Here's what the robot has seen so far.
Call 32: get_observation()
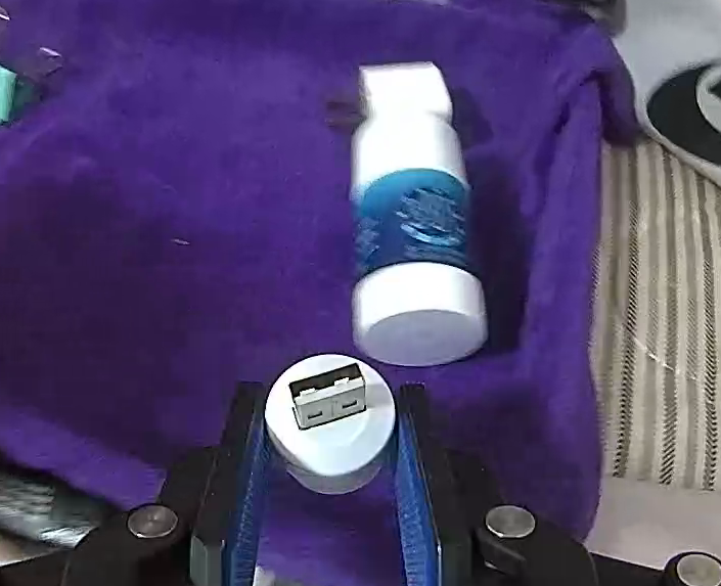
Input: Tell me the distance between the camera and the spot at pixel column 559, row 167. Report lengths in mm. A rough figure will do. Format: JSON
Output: {"value_mm": 206}
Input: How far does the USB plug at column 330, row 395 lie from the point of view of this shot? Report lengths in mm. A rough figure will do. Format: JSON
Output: {"value_mm": 109}
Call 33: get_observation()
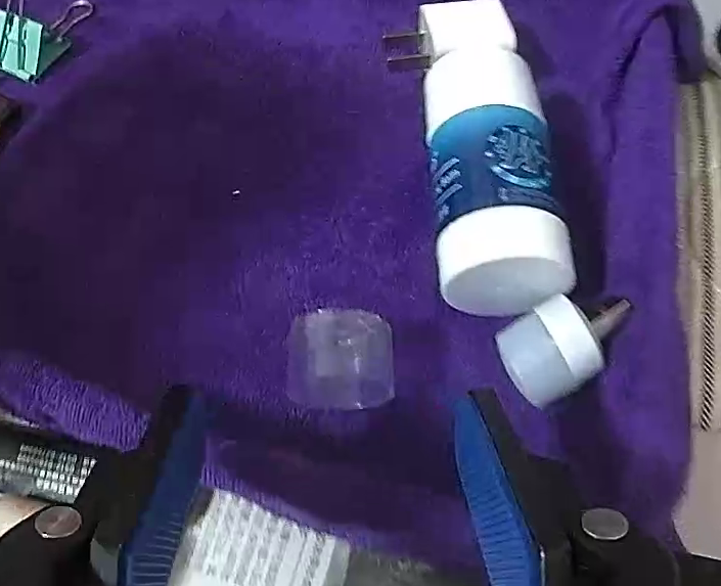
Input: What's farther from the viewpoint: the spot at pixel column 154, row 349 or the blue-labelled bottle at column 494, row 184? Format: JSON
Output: {"value": "spot at pixel column 154, row 349"}
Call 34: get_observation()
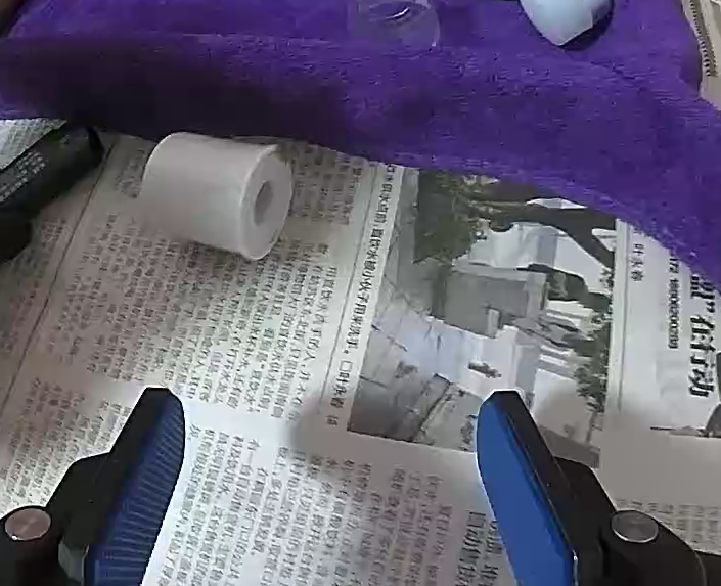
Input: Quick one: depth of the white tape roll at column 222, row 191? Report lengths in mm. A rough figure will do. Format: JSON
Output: {"value_mm": 147}
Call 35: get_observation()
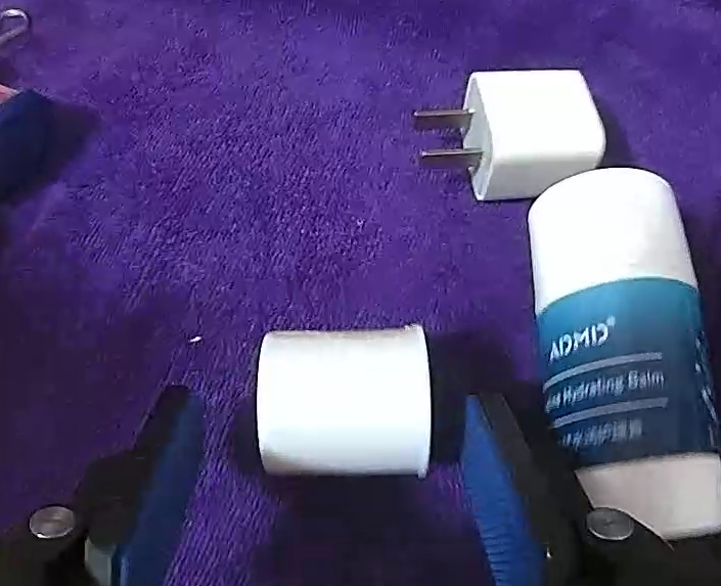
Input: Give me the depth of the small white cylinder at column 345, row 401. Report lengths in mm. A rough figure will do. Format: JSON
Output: {"value_mm": 111}
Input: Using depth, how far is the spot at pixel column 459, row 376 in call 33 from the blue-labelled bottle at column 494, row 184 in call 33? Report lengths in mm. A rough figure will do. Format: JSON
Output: {"value_mm": 53}
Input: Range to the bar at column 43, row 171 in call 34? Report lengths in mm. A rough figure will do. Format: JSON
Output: {"value_mm": 180}
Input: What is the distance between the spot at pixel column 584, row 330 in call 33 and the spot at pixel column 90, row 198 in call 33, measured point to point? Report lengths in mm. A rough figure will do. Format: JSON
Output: {"value_mm": 167}
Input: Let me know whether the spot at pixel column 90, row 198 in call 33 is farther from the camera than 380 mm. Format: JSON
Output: {"value": false}
